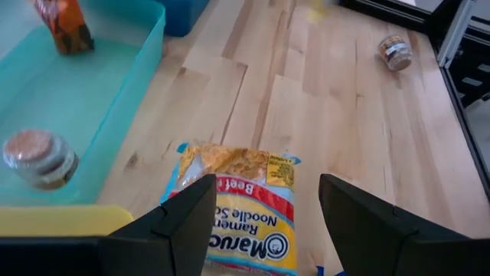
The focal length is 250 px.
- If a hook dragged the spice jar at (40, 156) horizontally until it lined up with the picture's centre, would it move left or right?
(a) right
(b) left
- a
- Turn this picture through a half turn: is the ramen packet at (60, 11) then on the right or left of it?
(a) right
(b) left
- a
